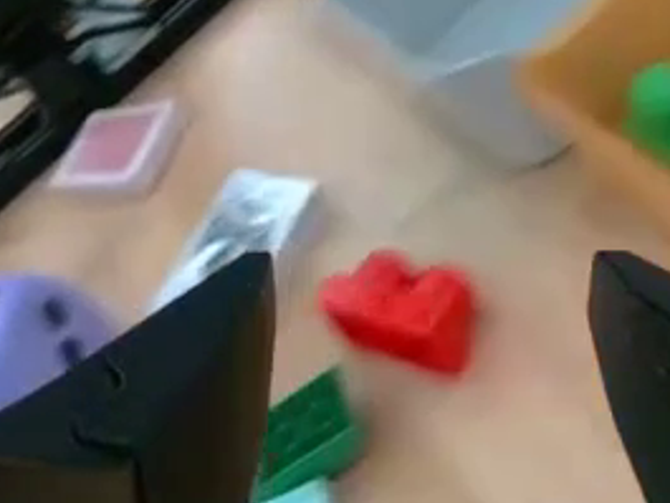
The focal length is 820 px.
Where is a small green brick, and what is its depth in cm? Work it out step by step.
Pixel: (312, 428)
Edge pixels: (281, 402), (314, 478)
Apparent size = sqrt((314 - 281)^2 + (478 - 402)^2) = 83 px
True size ≈ 3.4 cm
Distance = focal length * true size / apparent size = 820 * 3.4 / 83 = 33.6 cm
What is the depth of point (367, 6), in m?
0.44
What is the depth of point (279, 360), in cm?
39.0
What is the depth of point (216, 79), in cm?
58.4
